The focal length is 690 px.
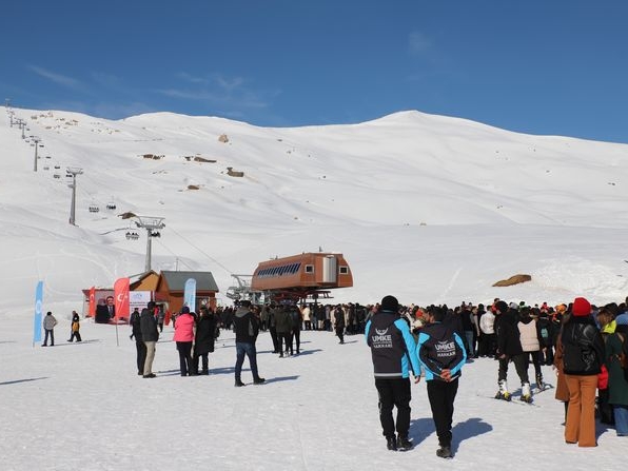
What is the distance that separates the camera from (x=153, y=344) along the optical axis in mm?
14553

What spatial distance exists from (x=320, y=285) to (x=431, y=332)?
31234 mm

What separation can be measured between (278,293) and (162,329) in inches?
347

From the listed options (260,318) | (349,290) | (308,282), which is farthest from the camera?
(349,290)

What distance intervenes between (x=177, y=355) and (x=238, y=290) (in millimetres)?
28962

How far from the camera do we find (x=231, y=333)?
34.4 metres

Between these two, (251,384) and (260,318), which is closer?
(251,384)

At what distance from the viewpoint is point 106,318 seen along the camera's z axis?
40.7 meters

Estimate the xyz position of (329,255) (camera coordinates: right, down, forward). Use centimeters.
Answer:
(87, 114, 3921)

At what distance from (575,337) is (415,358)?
1846mm

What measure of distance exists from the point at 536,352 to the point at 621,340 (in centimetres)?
405

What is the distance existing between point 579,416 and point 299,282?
30.9 meters

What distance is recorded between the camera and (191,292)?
2963 centimetres

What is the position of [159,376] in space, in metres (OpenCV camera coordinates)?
(-3.36, 3.08, 15.11)

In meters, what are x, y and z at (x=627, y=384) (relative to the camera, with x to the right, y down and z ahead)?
(3.75, 1.78, 8.22)

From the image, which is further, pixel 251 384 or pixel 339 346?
pixel 339 346

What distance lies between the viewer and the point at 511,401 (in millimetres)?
10984

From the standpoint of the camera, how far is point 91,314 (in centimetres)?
4252

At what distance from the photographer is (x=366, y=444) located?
7999 mm

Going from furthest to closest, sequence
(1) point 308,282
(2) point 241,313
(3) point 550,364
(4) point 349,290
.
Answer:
(4) point 349,290 > (1) point 308,282 > (3) point 550,364 > (2) point 241,313

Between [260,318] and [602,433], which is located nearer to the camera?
[602,433]

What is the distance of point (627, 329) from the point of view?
322 inches

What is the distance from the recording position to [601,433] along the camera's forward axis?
28.1 feet
